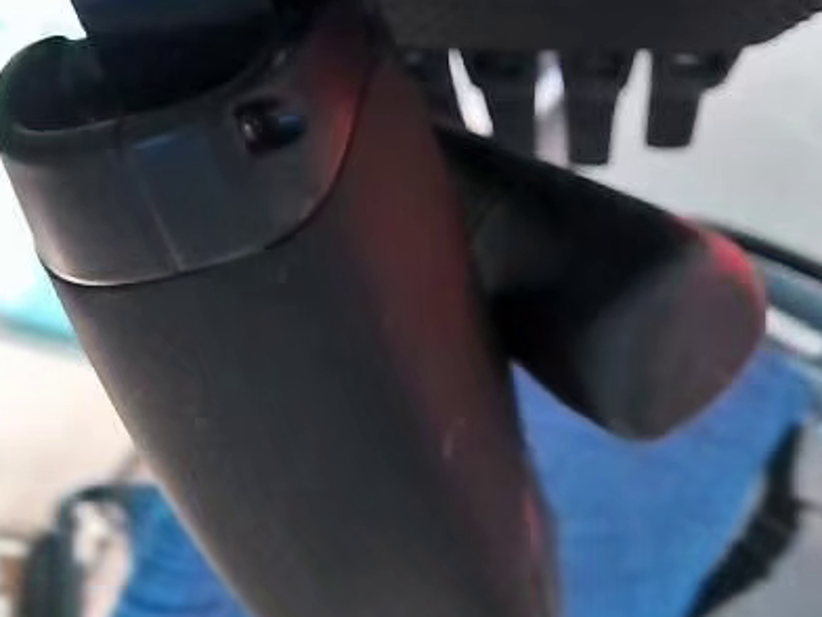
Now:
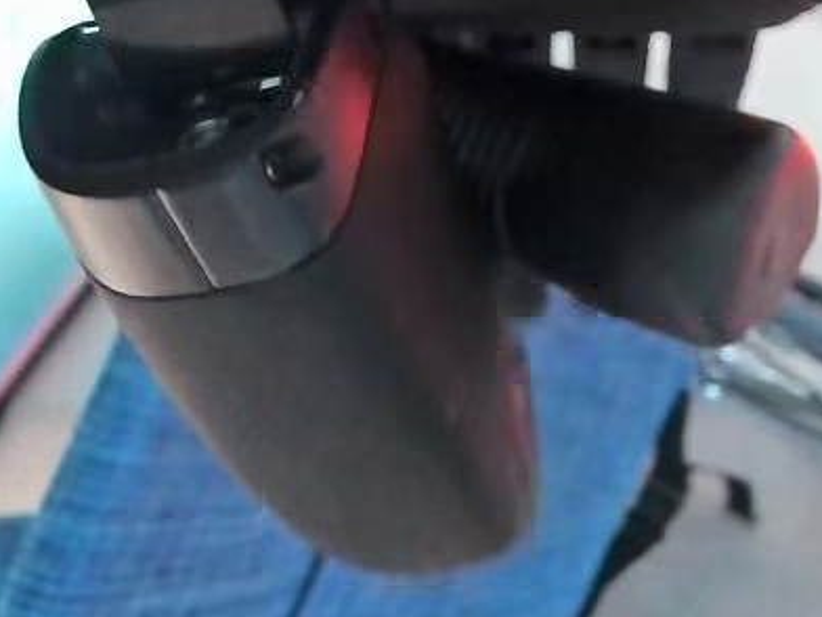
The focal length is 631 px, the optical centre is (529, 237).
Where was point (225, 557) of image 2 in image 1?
hidden
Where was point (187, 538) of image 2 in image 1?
hidden
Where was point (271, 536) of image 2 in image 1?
hidden
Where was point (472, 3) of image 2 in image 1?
on the gripper
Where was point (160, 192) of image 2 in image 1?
moved
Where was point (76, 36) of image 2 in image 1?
on the gripper
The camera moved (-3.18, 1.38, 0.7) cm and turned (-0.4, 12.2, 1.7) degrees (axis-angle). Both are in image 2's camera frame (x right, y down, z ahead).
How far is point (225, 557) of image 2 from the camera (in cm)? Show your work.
Same point in image 1: hidden, so can't triangulate
Depth by eye ≈ 16.4 cm
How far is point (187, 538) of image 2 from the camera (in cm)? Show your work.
Same point in image 1: hidden, so can't triangulate
Depth by eye ≈ 15.7 cm
